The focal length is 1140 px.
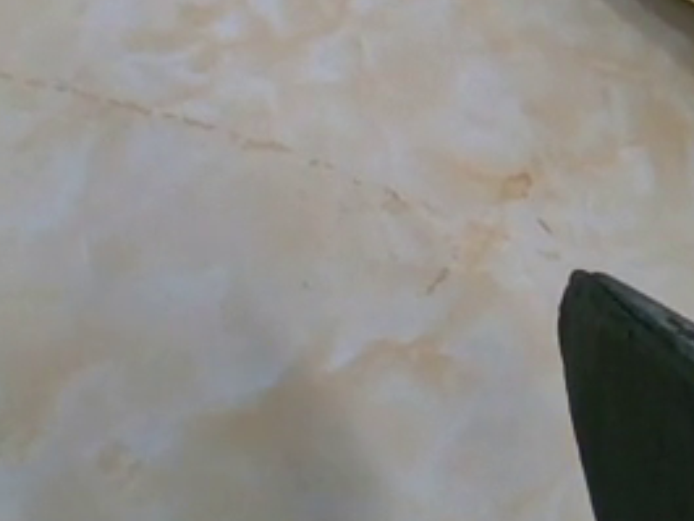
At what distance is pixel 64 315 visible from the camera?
8.48 inches

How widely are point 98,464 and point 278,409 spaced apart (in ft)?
0.115

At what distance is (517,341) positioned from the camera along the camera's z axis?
233 millimetres

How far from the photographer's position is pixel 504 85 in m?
0.258

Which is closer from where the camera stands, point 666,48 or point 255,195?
point 255,195

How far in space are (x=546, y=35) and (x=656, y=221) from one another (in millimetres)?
51

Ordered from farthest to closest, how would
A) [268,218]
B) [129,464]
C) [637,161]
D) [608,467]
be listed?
[637,161], [268,218], [129,464], [608,467]

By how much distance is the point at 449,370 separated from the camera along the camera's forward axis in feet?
0.748

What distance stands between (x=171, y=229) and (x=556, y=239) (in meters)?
0.081

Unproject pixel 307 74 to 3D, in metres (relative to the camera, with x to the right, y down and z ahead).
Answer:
(-0.009, -0.041, 0.249)

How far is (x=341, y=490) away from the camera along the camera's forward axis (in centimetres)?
21.4

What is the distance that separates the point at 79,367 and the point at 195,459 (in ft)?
0.090

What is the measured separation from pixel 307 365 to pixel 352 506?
0.090ft

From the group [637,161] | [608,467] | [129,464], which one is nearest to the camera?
[608,467]

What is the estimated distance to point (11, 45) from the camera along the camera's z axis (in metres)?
0.236

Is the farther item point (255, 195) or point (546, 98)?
point (546, 98)

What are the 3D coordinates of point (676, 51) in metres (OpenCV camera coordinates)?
(0.078, -0.050, 0.274)

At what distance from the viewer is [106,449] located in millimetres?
207

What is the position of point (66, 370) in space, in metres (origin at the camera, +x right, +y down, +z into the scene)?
(-0.053, 0.020, 0.211)

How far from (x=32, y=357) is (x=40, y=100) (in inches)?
2.21

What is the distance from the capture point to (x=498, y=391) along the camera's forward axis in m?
0.228

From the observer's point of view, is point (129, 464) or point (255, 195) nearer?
point (129, 464)

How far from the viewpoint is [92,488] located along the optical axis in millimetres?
204
